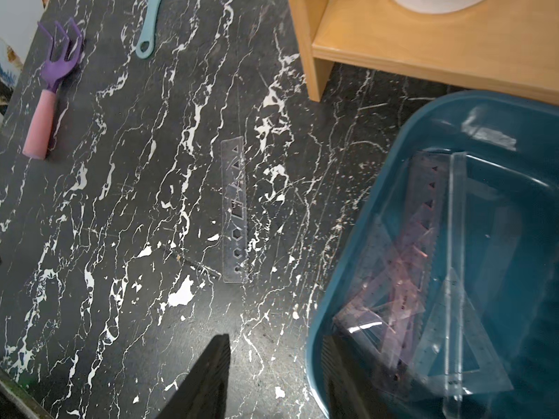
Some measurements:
**Point (544, 118) — depth?**
16.0 centimetres

**Point (126, 233) — depth?**
31.6 centimetres

**Point (408, 16) — depth?**
17.7 centimetres

**Point (253, 189) — depth?**
27.6 centimetres

